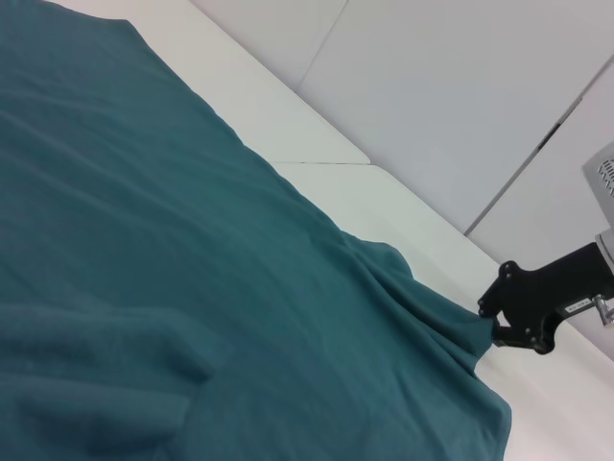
Q1. How much deeper does the spot at (x=90, y=68) sit in the image than the shirt at (x=193, y=241), in centimeters? Roughly is fine.
A1. The gap is 16 centimeters.

Q2. How much deeper does the spot at (x=150, y=145) sit in the image than the spot at (x=283, y=396), in centimeters? Roughly is fine.
A2. The gap is 18 centimeters.

Q3. How much deeper does the spot at (x=478, y=50) sit in the image than the spot at (x=67, y=226), in centimeters? Roughly is fine.
A3. The gap is 43 centimeters.

Q4. Compute the norm of the vector from the spot at (x=150, y=145) to the shirt at (x=193, y=241). Give it in centimeters. Roughly is fine.
A4. Looks like 14 centimeters.

Q5. Please report the distance between the lens and the spot at (x=245, y=365). Give it in centimeters. Roughly is fine.
A5. 37 centimeters or so.

Q6. what depth is the spot at (x=76, y=408) at
Give it in centimeters. Roughly is fine.
A6. Depth: 26 centimeters.

Q7. Distance of the spot at (x=67, y=226) relative to the spot at (x=90, y=68), in centimeters? Roughly is fine.
A7. Around 29 centimeters.

Q8. How far apart are the spot at (x=245, y=365) and the spot at (x=76, y=408) in real space, point to point, in centimeters? Roughly is fine.
A8. approx 13 centimeters

